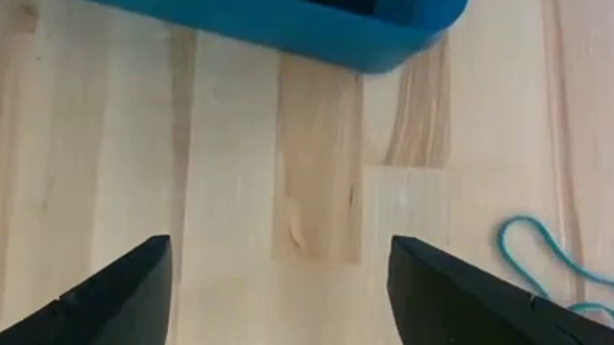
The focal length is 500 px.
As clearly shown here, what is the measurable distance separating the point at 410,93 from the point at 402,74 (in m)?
0.010

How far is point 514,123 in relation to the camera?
0.862 ft

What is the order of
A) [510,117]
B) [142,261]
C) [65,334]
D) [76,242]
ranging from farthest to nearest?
[510,117] → [76,242] → [142,261] → [65,334]

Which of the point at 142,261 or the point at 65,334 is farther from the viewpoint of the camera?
the point at 142,261

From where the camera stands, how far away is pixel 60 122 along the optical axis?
24.9 cm

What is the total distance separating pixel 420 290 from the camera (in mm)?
94

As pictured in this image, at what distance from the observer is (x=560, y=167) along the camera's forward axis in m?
0.260

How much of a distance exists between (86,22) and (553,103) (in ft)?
0.805

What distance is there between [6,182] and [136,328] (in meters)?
0.211

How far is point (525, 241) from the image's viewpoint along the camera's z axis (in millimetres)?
253

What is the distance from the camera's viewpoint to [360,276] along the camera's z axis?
245 mm

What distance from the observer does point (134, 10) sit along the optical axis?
0.255m

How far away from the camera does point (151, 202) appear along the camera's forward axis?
0.245m

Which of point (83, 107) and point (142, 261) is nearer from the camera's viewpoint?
point (142, 261)

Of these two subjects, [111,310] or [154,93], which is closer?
[111,310]

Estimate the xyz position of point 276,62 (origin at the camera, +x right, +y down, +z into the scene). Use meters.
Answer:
(-0.017, -0.057, 0.261)

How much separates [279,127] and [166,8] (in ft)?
0.267

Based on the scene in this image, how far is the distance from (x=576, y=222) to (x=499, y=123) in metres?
0.059

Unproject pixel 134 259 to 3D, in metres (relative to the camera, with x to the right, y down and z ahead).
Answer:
(-0.031, 0.016, 0.088)

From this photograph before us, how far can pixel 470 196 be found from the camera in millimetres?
255

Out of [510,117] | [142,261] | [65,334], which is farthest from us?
[510,117]

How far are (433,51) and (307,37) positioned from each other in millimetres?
73

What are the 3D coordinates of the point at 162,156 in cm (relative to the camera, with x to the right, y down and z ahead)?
(-7.4, -0.8, 24.9)
